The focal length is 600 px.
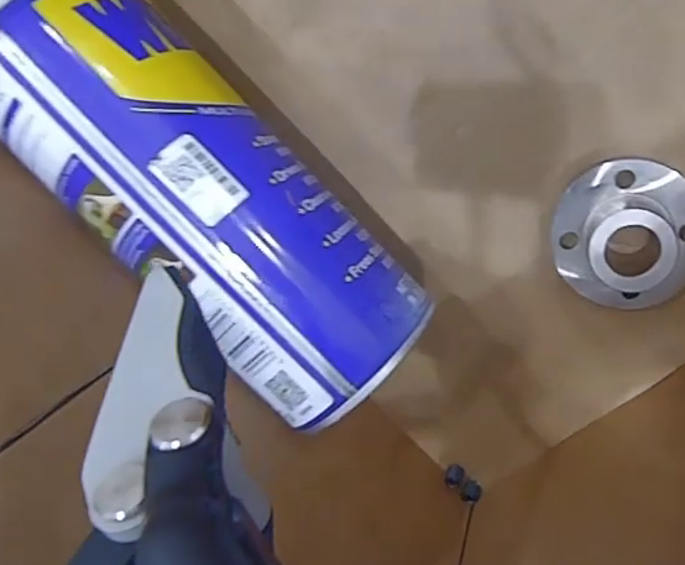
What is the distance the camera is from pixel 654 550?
15.7 centimetres

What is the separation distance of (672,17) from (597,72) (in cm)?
3.0

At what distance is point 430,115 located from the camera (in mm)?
211

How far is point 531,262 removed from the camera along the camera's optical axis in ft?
0.713

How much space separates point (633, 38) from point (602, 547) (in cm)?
16.6

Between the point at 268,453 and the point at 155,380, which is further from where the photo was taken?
the point at 268,453

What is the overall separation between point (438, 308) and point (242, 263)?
3.38 inches

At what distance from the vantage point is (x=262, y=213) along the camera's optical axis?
186 mm

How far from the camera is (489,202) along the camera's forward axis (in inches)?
8.45

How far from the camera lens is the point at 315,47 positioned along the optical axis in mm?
217

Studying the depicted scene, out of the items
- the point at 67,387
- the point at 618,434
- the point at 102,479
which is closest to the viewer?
the point at 102,479

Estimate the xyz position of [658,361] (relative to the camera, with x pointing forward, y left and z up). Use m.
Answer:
(0.212, -0.120, -0.033)

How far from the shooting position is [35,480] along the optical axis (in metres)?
0.163

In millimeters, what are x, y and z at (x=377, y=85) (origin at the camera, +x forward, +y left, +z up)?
(214, -11, 70)

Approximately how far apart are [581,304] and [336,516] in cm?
11.5

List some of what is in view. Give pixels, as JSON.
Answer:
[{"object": "metal ring", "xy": [629, 231]}]

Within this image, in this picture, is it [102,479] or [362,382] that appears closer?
[102,479]

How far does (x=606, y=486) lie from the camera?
7.73 inches
